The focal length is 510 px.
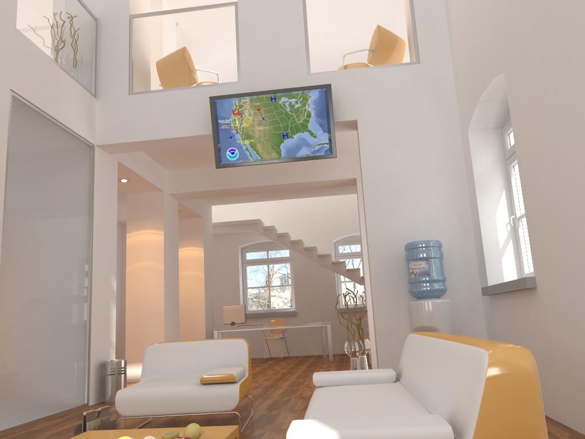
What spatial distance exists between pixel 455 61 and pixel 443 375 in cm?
440

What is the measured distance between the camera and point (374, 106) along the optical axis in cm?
580

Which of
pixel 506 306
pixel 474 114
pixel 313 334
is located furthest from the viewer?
pixel 313 334

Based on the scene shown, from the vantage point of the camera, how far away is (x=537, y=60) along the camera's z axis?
334 cm

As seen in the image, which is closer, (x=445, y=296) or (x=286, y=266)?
(x=445, y=296)

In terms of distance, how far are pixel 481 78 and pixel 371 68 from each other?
1549mm

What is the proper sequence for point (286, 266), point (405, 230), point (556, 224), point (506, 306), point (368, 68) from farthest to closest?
point (286, 266) → point (368, 68) → point (405, 230) → point (506, 306) → point (556, 224)

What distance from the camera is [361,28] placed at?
6.02 metres

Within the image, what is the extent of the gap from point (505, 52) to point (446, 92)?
1.79 metres

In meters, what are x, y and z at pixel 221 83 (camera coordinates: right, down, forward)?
(-0.85, -1.63, 6.09)

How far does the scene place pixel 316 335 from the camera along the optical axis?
11.6 m

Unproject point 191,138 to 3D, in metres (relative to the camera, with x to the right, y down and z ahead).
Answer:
(-1.21, -0.97, 6.06)

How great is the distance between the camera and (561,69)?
2997mm

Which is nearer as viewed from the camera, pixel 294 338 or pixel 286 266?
pixel 294 338

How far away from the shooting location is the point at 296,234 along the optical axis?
12.1 metres

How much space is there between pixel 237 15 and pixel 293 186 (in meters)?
3.07

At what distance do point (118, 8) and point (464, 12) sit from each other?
13.8 ft

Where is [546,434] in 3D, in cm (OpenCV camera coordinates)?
(77, 65, 153)

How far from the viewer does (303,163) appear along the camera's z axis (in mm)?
8323

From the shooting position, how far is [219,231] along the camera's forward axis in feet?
38.3

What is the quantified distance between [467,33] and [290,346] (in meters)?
8.36

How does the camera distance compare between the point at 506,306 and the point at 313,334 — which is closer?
the point at 506,306

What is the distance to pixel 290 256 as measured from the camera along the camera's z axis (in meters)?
12.4
